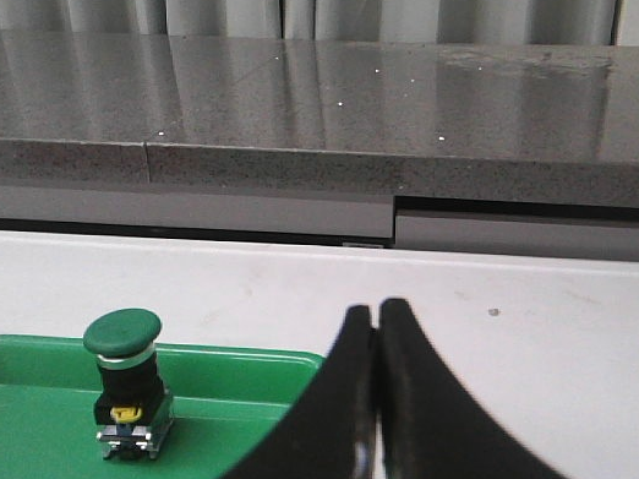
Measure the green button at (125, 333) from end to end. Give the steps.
True size ≈ 3.6 cm
Endpoints: (85, 333), (158, 333)
Size in pixels = 158 − 85 = 73 px
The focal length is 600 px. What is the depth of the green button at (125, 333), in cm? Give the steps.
Depth = focal length × true size ÷ size in pixels = 600 × 3.6 ÷ 73 = 29.6 cm
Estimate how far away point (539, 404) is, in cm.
38.1
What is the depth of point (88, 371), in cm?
38.8
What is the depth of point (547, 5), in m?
1.008
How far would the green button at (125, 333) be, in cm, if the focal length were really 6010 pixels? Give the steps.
Depth = focal length × true size ÷ size in pixels = 6010 × 3.6 ÷ 73 = 296.4 cm
